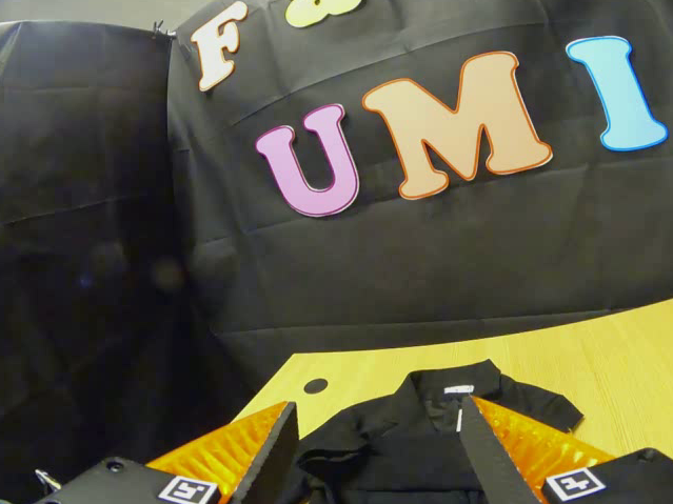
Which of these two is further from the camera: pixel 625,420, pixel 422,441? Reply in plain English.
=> Looks like pixel 422,441.
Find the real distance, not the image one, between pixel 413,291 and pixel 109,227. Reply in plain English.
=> 87.9 cm or so.
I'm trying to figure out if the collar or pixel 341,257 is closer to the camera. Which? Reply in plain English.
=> the collar
